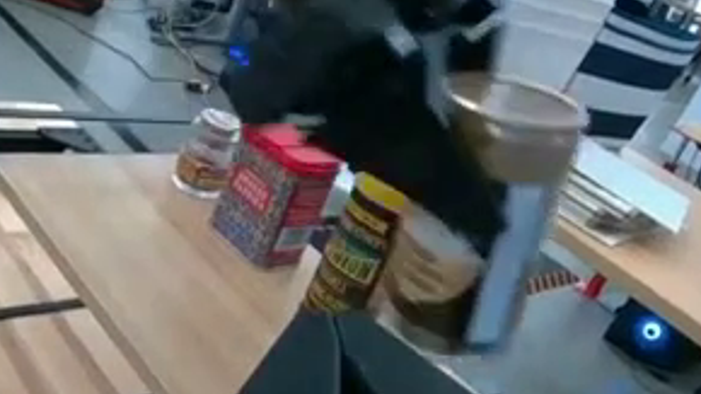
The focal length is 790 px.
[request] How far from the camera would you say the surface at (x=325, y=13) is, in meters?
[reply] about 0.249 m
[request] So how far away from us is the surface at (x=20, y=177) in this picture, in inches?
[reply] about 20.0 in
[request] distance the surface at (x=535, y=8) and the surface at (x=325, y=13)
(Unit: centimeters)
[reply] about 109.8 cm
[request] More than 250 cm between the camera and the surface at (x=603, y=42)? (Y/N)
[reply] N
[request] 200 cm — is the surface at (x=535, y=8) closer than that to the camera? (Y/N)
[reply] Y
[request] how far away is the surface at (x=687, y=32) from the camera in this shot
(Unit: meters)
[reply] about 1.640 m
